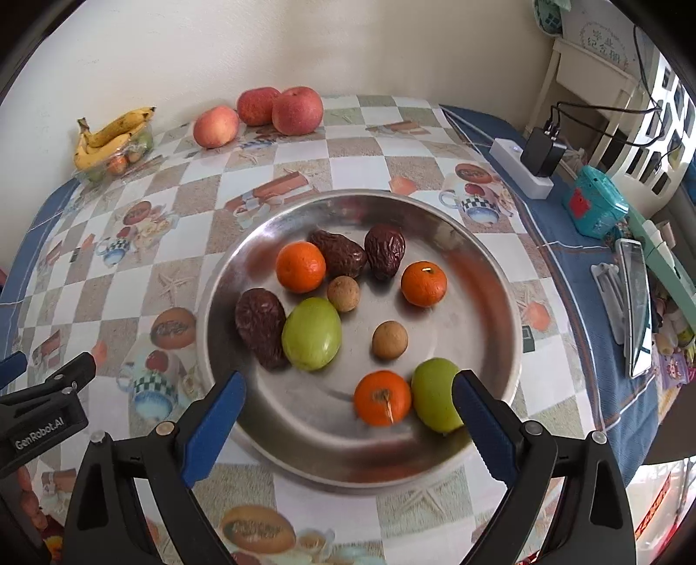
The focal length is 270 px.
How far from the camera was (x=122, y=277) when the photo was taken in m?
0.227

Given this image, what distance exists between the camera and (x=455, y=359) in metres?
0.194

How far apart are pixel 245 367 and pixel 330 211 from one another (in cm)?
15.4

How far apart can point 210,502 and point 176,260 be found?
23.0cm

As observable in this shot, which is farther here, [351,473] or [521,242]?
[521,242]

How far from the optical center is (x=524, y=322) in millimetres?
209

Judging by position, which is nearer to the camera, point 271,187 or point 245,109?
point 271,187

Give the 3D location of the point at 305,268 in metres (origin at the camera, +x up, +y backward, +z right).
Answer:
(0.022, -0.195, -0.031)

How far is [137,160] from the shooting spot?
0.350 meters

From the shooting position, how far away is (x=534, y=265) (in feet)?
0.781

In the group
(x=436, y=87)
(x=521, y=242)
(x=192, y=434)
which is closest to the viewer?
(x=192, y=434)

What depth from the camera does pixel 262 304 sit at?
0.181 m

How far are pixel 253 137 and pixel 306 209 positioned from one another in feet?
0.792

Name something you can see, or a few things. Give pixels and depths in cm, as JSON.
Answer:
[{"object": "steel bowl", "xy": [487, 278], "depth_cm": 20.1}]

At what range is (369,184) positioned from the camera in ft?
0.919

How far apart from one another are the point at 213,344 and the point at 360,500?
0.149 meters

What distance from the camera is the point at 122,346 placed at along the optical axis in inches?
7.47

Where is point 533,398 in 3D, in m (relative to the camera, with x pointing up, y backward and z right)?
(-0.086, -0.177, 0.161)
